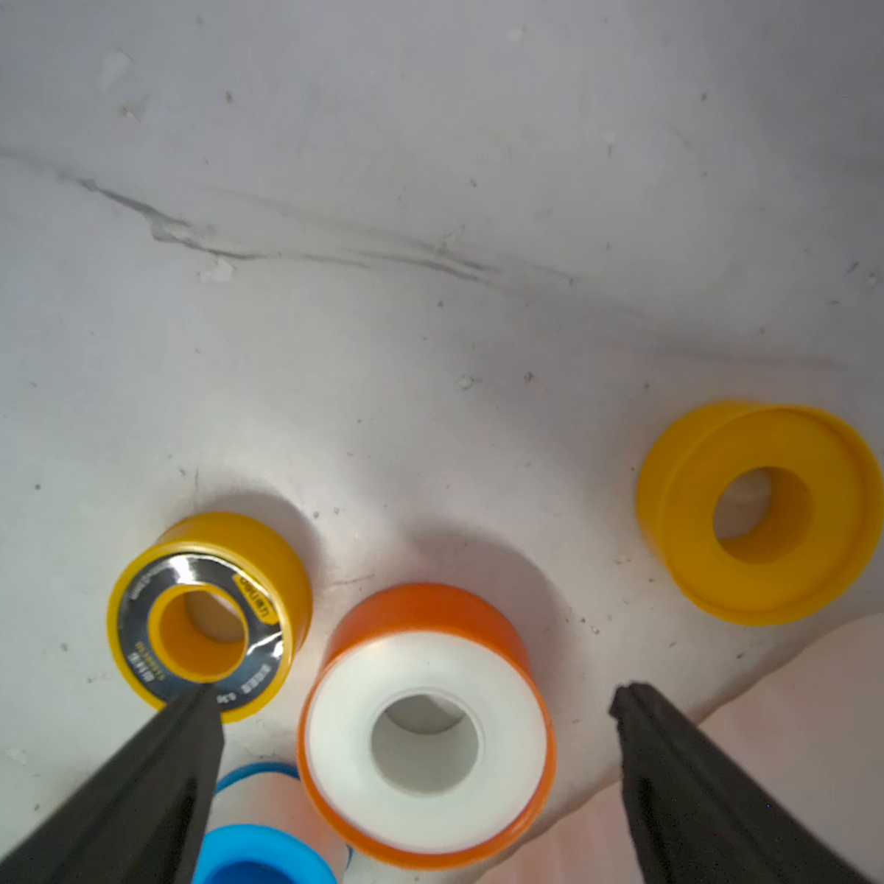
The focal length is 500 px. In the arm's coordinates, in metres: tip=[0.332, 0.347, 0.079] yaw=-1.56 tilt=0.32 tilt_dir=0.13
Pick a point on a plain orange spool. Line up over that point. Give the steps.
Plain orange spool: pixel (420, 605)
Spot straight below the gripper: (418, 598)
Offset right in the picture ~ 0.000 m
Offset up in the picture ~ -0.003 m
Picture right, in the arm's axes = (cos(yaw), sin(yaw)) = (cos(-1.56), sin(-1.56)) = (0.011, -1.000)
Picture up, in the arm's axes = (-sin(yaw), cos(yaw)) = (1.000, 0.011)
Move = offset right * picture right + offset up * picture up = 0.000 * (0.011, -1.000) + (-0.003) * (1.000, 0.011) = (-0.003, 0.000) m
Target = tip + move = (0.332, 0.347) + (-0.003, 0.000) = (0.329, 0.347) m
Length of the move = sqrt((-0.003)**2 + 0.000**2) = 0.003 m
Lined up already (within 0.02 m)? 0.003 < 0.02, so yes
